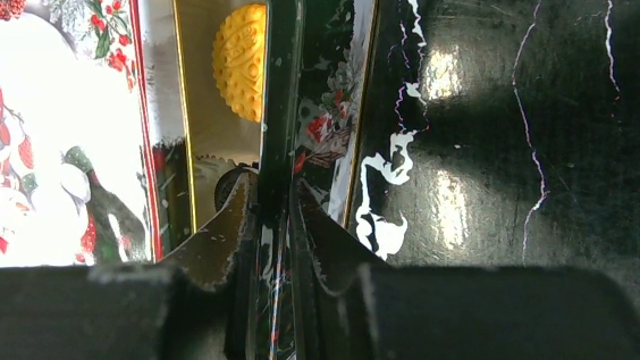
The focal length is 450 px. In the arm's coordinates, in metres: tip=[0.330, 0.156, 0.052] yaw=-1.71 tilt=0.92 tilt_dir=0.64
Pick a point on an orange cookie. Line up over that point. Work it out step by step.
Orange cookie: pixel (241, 61)
Going straight down, the gripper lands at: (346, 156)
Offset right in the image ≈ -0.034 m
Offset up in the image ≈ 0.038 m
Image right, in the arm's axes = (cos(yaw), sin(yaw)) = (cos(-1.71), sin(-1.71)) = (-0.139, -0.990)
Image up, in the arm's axes = (-sin(yaw), cos(yaw)) = (0.990, -0.139)
Move = offset right · image right + offset up · image up = -0.034 · (-0.139, -0.990) + 0.038 · (0.990, -0.139) = (0.042, 0.028) m
Goal = tip + move = (0.330, 0.156) + (0.042, 0.028) = (0.372, 0.184) m
Length of the move = √(0.042² + 0.028²) = 0.050 m
Lined up to begin with (within 0.02 m)? 0.050 ≥ 0.02, so no
